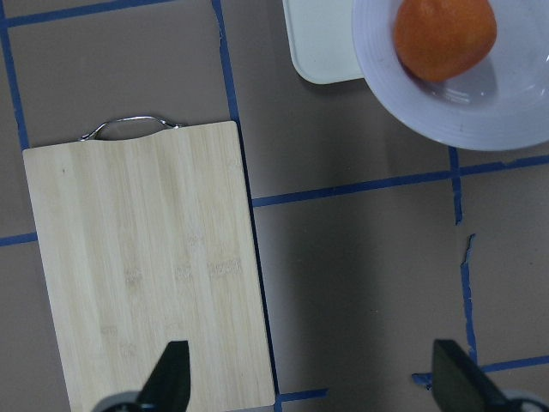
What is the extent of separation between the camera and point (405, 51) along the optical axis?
0.340m

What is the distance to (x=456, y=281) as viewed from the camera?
46.4cm

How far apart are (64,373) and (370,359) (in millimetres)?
361

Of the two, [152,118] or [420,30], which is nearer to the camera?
[420,30]

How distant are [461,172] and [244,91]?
26.3 centimetres

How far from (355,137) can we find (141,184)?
0.810ft

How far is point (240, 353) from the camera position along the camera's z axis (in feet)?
1.520

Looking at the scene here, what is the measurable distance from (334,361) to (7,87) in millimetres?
491

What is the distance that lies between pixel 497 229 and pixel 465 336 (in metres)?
0.132

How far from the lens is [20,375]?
1.557 feet

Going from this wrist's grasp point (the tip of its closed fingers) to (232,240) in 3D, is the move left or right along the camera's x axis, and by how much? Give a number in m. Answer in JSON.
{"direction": "left", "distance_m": 0.063}

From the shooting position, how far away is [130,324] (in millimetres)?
459

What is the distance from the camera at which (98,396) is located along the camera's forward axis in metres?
0.466

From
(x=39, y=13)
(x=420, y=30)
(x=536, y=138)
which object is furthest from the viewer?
(x=39, y=13)

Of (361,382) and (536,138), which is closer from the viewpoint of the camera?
(536,138)

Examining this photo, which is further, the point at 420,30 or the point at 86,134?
the point at 86,134

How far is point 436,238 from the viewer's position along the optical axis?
45.8 cm

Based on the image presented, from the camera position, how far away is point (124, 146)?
44.3 centimetres

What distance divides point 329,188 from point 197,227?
0.515ft

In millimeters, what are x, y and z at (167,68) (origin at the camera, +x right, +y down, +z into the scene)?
(-123, -153, 442)

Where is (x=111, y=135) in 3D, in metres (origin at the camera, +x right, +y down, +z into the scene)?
(-0.189, -0.079, 0.448)

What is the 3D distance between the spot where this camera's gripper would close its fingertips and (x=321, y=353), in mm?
337

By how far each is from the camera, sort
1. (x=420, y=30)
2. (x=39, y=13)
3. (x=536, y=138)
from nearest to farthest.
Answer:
(x=420, y=30), (x=536, y=138), (x=39, y=13)

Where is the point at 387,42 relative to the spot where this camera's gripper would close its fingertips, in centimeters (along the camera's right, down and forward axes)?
(8.3, -20.0, 18.5)

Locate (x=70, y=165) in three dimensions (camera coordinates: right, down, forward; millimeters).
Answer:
(-233, -45, 444)

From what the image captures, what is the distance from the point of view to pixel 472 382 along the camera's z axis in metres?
0.117

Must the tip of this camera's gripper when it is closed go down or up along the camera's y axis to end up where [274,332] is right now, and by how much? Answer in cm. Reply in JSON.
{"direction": "down", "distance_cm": 9.3}
